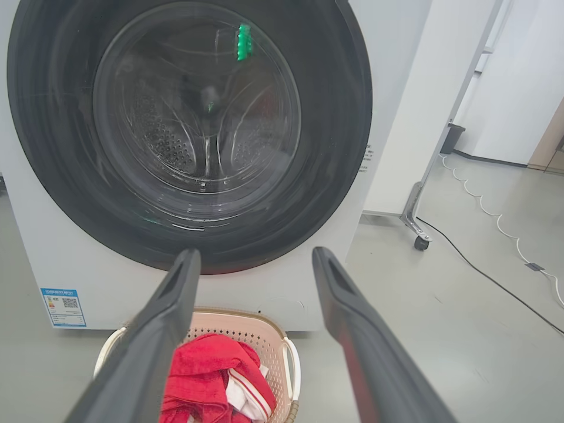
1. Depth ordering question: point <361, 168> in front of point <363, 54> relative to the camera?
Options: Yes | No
No
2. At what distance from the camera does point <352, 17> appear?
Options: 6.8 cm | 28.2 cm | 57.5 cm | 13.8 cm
28.2 cm
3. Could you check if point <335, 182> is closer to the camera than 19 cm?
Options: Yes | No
No
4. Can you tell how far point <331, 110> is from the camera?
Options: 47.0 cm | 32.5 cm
32.5 cm
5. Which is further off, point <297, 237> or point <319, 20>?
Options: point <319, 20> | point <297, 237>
point <297, 237>
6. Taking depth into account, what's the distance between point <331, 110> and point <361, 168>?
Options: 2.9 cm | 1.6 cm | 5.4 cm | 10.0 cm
10.0 cm
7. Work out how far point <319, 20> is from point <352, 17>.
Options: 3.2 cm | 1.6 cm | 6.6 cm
3.2 cm
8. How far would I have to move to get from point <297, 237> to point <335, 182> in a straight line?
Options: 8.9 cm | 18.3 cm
8.9 cm
